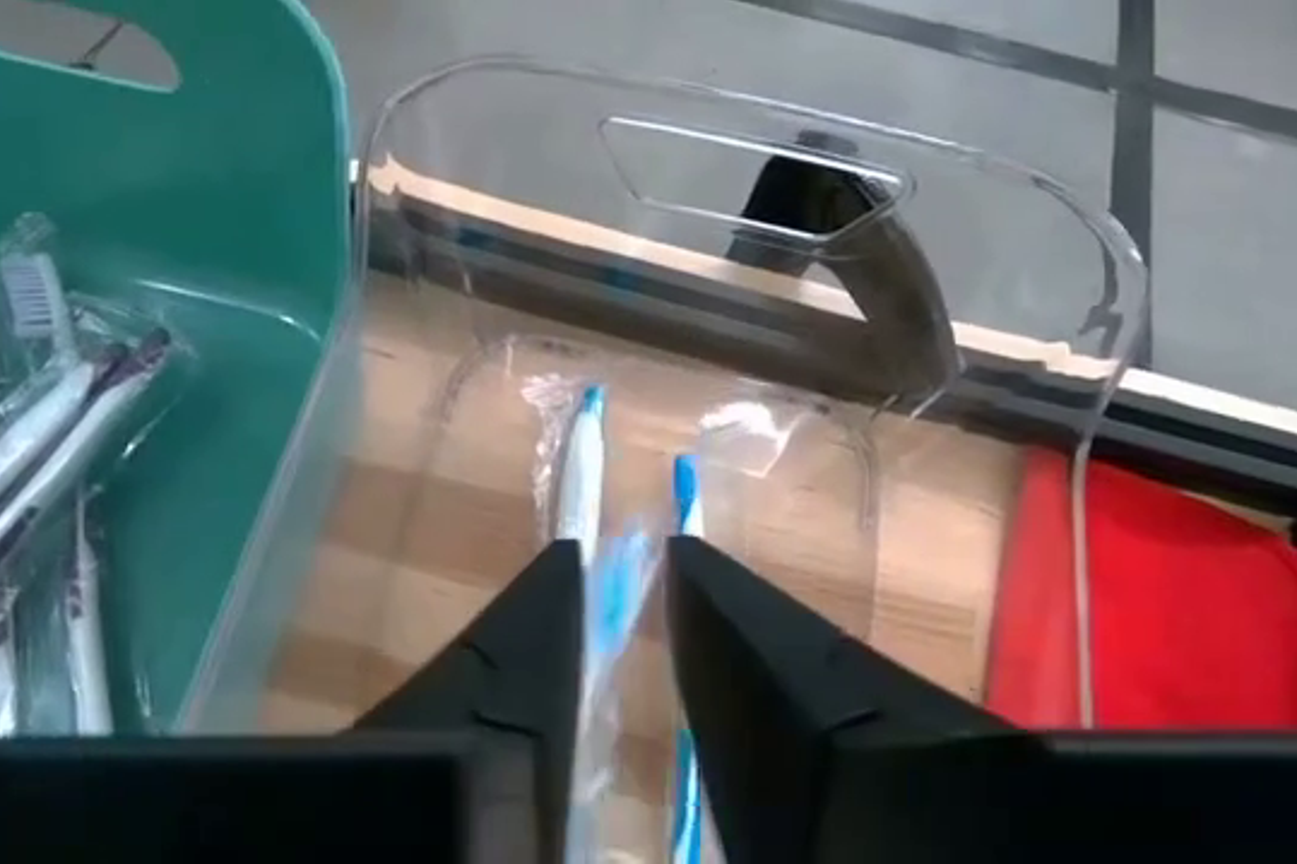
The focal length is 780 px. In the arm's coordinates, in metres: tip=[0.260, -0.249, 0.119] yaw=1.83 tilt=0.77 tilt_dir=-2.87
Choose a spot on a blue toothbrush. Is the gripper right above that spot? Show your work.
Blue toothbrush: at (585, 501)
Spot straight below the gripper: (604, 666)
Gap right in the image ≈ -0.005 m
Gap up in the image ≈ 0.047 m
Image right, in the arm's axes = (cos(yaw), sin(yaw)) = (cos(1.83), sin(1.83)) = (-0.256, 0.967)
Image up, in the arm's axes = (-sin(yaw), cos(yaw)) = (-0.967, -0.256)
Move = gap right × image right + gap up × image up = -0.005 × (-0.256, 0.967) + 0.047 × (-0.967, -0.256) = (-0.044, -0.017) m
Target = tip + move = (0.260, -0.249) + (-0.044, -0.017) = (0.216, -0.266) m
Distance to move = √((-0.044)² + (-0.017)²) = 0.047 m
Lined up (within 0.02 m)? 0.047 ≥ 0.02, so no
